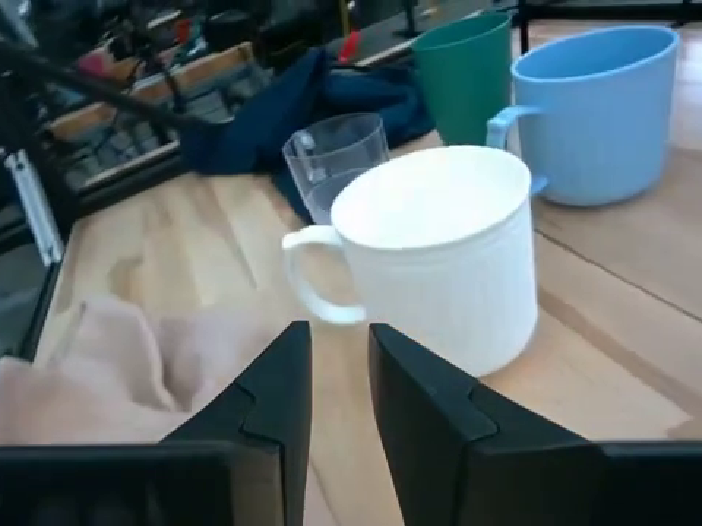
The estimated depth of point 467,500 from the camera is 6.4 cm.
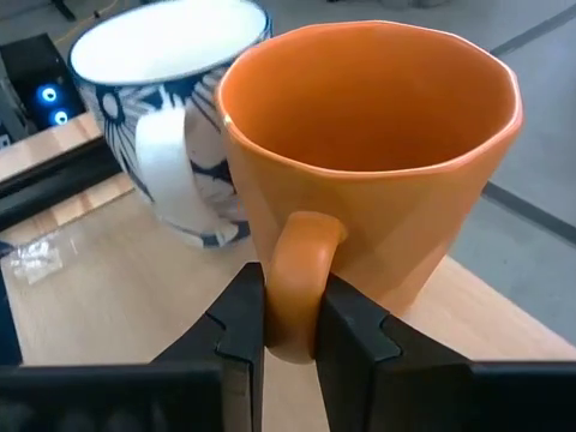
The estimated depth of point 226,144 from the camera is 10.8 cm.
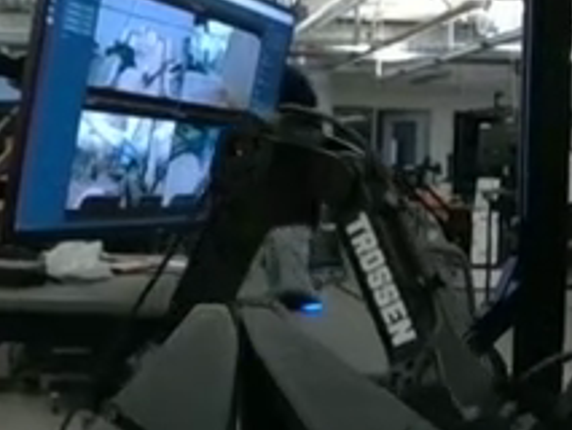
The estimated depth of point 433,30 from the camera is 507.1 cm.
